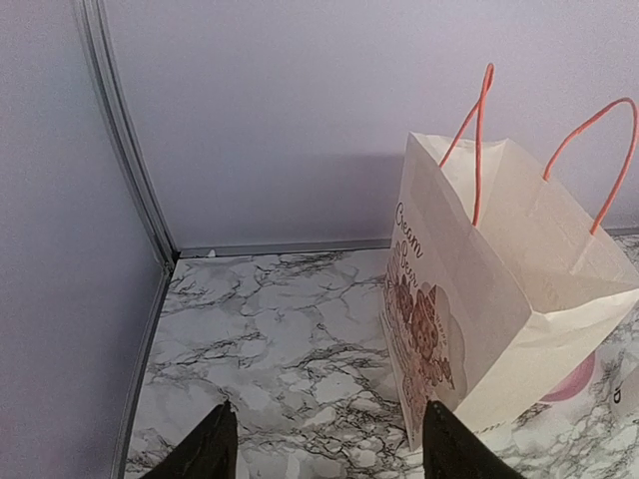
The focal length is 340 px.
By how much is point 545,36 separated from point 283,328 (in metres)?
0.58

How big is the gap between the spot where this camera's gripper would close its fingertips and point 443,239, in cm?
18.4

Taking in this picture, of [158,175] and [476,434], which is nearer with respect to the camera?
[476,434]

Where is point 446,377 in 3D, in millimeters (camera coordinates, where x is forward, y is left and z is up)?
(240, -95, -103)

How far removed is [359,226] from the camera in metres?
0.58

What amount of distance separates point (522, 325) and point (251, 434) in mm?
328

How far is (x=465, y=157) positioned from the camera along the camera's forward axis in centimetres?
30.3

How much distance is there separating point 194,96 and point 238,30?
113 millimetres

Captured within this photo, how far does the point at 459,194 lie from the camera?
0.33 m

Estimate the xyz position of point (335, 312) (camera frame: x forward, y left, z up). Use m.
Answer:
(0.480, -0.014, -0.096)

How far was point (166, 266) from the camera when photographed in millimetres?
590

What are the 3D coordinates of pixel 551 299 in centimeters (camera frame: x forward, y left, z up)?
(24.0, -19.1, -4.5)

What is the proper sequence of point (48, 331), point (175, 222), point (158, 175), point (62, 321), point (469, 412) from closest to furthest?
1. point (469, 412)
2. point (48, 331)
3. point (62, 321)
4. point (158, 175)
5. point (175, 222)

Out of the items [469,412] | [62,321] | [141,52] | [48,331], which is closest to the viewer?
[469,412]

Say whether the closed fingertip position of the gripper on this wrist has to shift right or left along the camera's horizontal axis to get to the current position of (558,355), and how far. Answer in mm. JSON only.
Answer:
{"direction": "right", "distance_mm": 161}

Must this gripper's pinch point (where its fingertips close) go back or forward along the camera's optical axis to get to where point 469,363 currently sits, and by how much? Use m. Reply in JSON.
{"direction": "forward", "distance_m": 0.111}

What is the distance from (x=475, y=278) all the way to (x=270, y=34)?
14.84 inches

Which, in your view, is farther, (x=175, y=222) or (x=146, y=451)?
(x=175, y=222)

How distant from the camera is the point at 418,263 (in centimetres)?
30.0

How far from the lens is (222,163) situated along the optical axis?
49.3 cm

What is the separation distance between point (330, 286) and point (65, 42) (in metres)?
0.52

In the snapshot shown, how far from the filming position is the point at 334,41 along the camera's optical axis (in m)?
0.38

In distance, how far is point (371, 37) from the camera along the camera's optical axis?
378 mm

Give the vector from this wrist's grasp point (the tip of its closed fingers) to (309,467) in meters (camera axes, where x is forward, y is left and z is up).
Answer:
(0.227, 0.020, -0.193)

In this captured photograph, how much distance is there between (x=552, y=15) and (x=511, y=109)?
169 mm

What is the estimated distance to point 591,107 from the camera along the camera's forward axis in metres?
0.43
